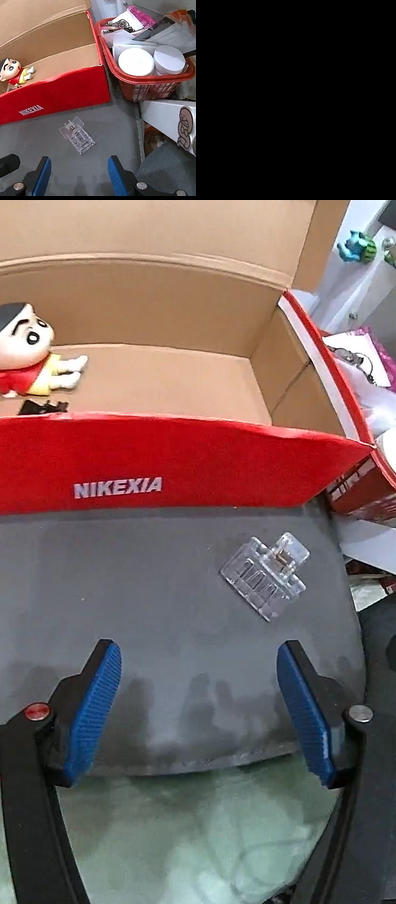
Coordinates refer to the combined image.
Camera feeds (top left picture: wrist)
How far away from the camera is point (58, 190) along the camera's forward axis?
0.187 meters

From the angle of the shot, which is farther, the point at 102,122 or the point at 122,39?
the point at 102,122

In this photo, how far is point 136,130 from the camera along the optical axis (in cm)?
23.9

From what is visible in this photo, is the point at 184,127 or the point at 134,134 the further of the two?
the point at 134,134

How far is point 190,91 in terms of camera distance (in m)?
0.361

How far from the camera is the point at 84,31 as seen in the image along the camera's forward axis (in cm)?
35.0

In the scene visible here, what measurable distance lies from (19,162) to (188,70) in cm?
26.3

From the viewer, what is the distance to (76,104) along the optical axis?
267 mm

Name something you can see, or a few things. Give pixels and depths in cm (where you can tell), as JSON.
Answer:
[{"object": "clear plastic clip", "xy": [77, 137]}, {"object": "red shoebox", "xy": [55, 102], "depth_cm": 25.3}]

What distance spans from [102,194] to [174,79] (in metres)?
0.198

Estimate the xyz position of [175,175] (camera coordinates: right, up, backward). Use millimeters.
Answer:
(78, -69, -105)

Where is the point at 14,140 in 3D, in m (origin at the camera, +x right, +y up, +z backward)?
(-0.187, -0.090, -0.264)

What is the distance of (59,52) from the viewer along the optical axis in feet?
1.308

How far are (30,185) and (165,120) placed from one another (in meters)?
0.154

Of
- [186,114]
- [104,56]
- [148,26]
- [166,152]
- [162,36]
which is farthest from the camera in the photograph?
[148,26]

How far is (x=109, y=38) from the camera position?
0.660ft

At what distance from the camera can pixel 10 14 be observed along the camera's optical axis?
0.903ft

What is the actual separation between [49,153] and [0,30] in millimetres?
364
